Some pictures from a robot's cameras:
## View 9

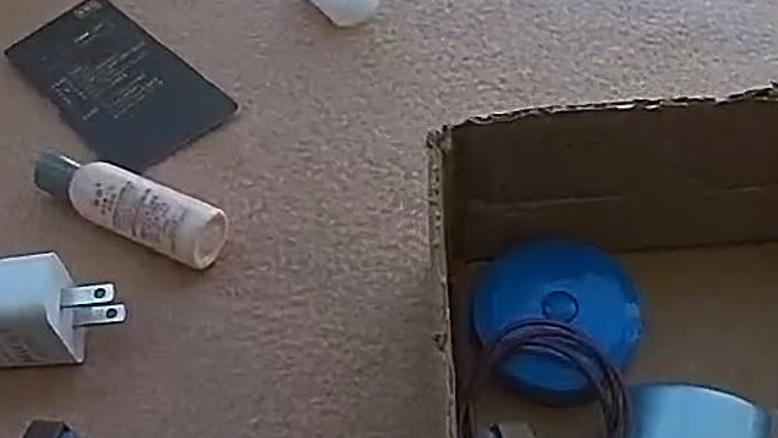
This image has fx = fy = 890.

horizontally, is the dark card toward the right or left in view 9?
Left
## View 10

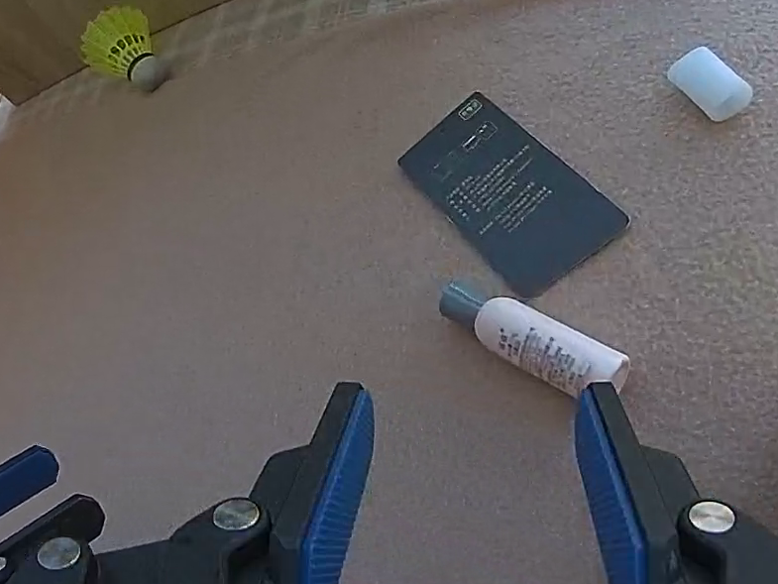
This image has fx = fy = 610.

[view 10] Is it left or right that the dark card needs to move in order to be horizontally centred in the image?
Left
